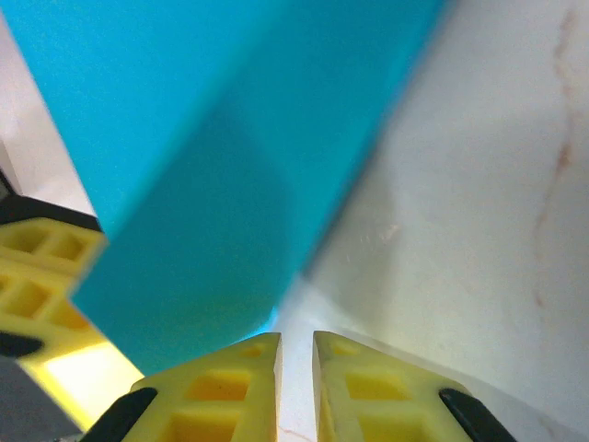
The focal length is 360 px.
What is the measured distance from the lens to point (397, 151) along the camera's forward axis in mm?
68

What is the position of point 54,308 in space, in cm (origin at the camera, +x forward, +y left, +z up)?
(8.9, 5.9, -2.2)

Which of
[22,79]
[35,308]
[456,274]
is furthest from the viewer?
[22,79]

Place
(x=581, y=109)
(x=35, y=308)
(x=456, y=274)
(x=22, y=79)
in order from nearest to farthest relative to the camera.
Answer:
(x=581, y=109)
(x=456, y=274)
(x=35, y=308)
(x=22, y=79)

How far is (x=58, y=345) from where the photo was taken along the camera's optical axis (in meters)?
0.082

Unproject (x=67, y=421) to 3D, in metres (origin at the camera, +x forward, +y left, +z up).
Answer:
(0.093, 0.059, -0.052)

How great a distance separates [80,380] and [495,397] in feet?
0.300

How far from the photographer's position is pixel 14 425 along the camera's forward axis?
9.5cm

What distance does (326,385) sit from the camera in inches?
2.59

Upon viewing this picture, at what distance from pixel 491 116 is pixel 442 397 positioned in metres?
0.047

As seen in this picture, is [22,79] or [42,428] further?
[22,79]

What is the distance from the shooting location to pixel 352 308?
91 mm

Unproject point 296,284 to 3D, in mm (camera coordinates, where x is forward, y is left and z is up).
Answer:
(105, -1, -18)

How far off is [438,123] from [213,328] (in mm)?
71

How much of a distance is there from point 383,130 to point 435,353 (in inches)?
1.88

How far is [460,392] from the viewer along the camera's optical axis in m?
0.063

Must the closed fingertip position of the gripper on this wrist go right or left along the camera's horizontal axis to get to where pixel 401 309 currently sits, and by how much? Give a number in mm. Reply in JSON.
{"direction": "right", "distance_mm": 23}

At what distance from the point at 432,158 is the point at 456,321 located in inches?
1.27

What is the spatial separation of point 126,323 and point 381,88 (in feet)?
0.239

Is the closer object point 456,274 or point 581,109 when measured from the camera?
point 581,109

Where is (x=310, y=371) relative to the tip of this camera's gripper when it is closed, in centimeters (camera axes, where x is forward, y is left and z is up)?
(2.0, -0.4, -1.4)

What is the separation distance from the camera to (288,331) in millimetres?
116

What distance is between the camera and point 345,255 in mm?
86

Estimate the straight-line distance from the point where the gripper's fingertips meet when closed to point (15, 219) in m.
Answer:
0.092

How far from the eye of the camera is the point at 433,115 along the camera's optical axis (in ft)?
0.199

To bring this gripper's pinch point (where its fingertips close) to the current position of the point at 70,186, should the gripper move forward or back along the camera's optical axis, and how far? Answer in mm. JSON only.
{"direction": "forward", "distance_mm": 200}

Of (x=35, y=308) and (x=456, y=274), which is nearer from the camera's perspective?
(x=456, y=274)
